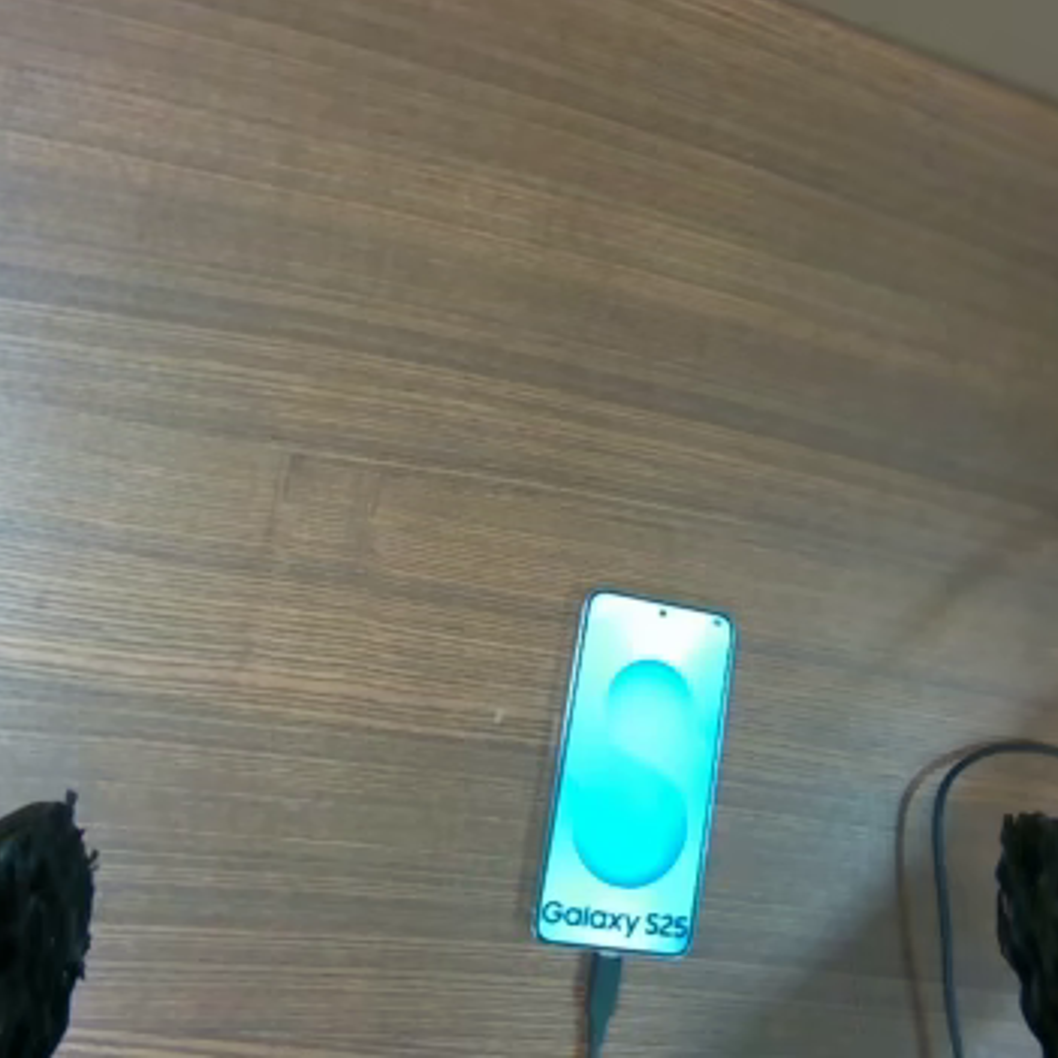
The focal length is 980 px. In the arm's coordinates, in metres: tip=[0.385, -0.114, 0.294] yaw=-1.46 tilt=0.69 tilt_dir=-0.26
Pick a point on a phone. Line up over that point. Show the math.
Phone: at (637, 770)
Spot straight below the gripper: (333, 734)
Gap right in the picture ≈ 0.126 m
Gap up in the picture ≈ -0.014 m
Picture right, in the arm's axes = (cos(yaw), sin(yaw)) = (cos(-1.46), sin(-1.46)) = (0.111, -0.994)
Picture up, in the arm's axes = (-sin(yaw), cos(yaw)) = (0.994, 0.111)
Move = gap right × picture right + gap up × picture up = 0.126 × (0.111, -0.994) + (-0.014) × (0.994, 0.111) = (0.000, -0.127) m
Goal = tip + move = (0.385, -0.114) + (0.000, -0.127) = (0.385, -0.241) m
Length of the move = √(0.000² + (-0.127)²) = 0.127 m
Lined up before the move (within 0.02 m)? 0.127 ≥ 0.02, so no
